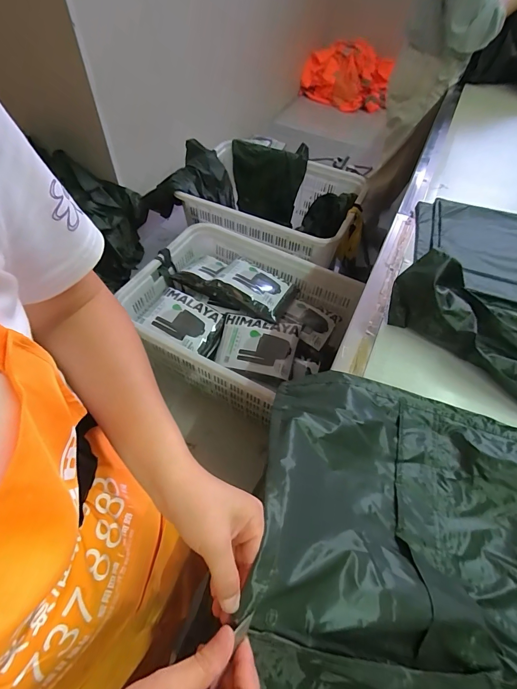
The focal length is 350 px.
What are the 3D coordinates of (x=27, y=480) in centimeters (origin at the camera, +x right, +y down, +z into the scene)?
(-11.0, 6.4, 16.4)

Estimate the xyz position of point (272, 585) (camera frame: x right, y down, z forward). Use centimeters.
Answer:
(1.1, 18.7, 26.9)

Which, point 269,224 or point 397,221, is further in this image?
point 269,224

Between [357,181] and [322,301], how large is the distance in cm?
72.4

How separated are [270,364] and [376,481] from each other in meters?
0.728

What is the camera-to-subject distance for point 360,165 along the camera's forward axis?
8.378ft

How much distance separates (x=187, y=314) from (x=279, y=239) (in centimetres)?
54.1

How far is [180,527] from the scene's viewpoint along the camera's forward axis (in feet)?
0.880

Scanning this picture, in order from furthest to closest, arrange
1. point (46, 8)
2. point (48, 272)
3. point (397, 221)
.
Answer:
point (46, 8)
point (397, 221)
point (48, 272)

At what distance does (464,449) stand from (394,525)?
0.512 ft

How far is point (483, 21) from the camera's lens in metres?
1.137

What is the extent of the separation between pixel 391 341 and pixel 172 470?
1.532ft

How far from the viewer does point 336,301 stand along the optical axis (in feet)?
4.419

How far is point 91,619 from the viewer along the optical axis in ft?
0.906

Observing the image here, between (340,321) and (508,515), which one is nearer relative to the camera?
(508,515)

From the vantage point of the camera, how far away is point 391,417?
0.498 metres

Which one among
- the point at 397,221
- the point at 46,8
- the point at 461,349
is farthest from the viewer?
the point at 46,8

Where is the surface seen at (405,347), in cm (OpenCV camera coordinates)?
(25.7, 0.5, 60.8)

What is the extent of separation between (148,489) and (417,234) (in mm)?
772

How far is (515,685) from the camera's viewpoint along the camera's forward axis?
0.322m

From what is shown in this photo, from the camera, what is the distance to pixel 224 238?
4.484 ft

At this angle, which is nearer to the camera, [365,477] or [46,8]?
[365,477]

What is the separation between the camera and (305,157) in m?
1.732
